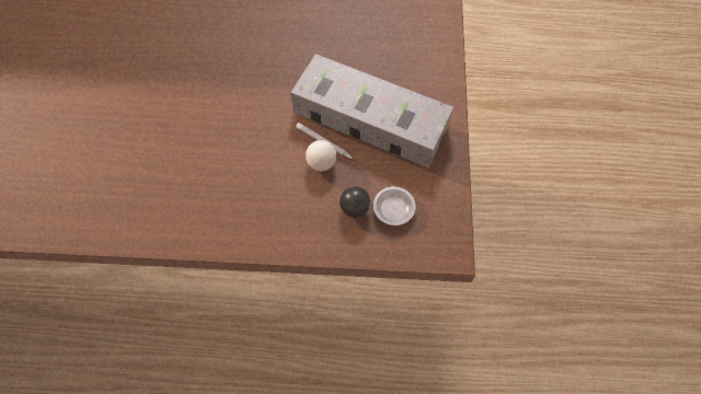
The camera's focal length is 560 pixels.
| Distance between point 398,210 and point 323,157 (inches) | 5 |
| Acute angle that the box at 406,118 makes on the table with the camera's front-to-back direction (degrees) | 65 |
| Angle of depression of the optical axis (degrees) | 65 |
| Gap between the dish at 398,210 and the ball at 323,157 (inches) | 3 |
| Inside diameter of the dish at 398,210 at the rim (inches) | 2 |
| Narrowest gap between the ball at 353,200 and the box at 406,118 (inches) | 3 |
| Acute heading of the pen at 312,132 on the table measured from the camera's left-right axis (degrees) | 35 |
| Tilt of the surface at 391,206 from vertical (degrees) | 90 |
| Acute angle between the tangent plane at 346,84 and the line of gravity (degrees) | 90 |
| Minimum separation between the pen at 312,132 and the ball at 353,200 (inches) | 2 |
